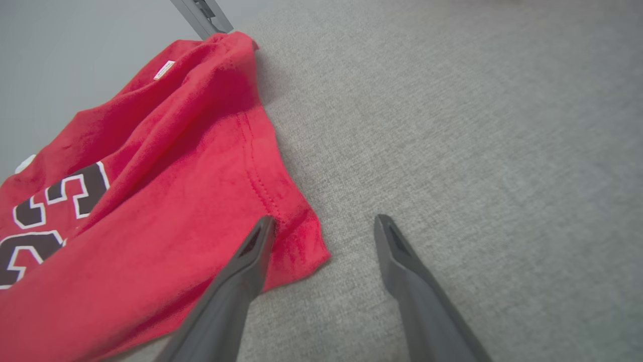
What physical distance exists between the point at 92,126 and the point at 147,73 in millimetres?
75

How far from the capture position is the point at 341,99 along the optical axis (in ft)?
0.42

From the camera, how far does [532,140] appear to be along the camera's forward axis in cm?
8.1

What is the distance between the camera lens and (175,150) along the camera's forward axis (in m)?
0.14

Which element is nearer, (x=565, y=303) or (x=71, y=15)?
(x=565, y=303)

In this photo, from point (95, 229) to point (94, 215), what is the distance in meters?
0.01

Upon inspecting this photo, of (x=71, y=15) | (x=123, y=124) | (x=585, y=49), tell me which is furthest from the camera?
(x=71, y=15)

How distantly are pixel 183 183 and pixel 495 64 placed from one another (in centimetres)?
15.5

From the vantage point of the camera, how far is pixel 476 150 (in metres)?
0.09

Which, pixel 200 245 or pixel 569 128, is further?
pixel 200 245

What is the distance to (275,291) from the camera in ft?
0.30

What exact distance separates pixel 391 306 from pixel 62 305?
0.15 metres

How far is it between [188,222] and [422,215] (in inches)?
3.97

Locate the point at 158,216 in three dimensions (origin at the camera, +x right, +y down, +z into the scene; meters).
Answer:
(-0.081, 0.018, 0.123)

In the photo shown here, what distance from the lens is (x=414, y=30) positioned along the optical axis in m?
0.13

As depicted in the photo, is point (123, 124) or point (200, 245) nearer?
point (200, 245)

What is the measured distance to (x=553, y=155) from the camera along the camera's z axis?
0.252 ft

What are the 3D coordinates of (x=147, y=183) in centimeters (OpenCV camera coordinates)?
(-9.6, 0.1, 13.7)

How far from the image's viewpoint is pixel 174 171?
13.5cm

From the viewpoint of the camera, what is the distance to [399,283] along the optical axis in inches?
2.81

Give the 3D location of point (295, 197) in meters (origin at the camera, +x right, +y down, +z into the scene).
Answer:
(-0.010, 0.007, 0.104)

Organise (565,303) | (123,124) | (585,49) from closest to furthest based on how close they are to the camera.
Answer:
1. (565,303)
2. (585,49)
3. (123,124)

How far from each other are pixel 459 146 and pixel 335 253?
0.197ft
